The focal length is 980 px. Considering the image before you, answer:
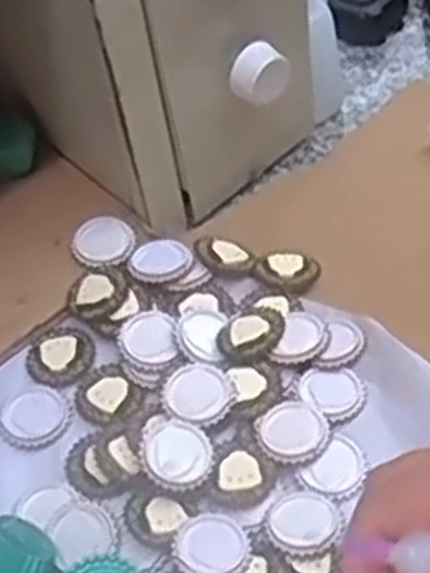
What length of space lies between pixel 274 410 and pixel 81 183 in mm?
160

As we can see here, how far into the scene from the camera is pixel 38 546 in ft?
1.161

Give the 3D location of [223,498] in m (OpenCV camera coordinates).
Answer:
(0.003, 0.080, 0.367)

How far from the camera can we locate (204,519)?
1.186 ft

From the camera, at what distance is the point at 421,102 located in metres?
0.517

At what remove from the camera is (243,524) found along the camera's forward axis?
36.2 cm

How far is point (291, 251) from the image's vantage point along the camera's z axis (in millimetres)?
449

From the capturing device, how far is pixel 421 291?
42.8 cm

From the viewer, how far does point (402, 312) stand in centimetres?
42.3

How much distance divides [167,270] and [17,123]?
0.111m

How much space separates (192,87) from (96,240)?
0.080 metres

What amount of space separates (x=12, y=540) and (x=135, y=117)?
0.175 metres

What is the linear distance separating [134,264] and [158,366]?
5.3 cm

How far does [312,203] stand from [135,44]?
124 millimetres

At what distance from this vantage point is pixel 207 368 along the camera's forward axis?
0.396 metres

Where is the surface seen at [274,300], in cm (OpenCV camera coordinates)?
(2.6, 0.6, 42.2)

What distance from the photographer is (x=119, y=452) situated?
381mm

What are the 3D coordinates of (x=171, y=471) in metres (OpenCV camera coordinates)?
(-0.016, 0.069, 0.365)
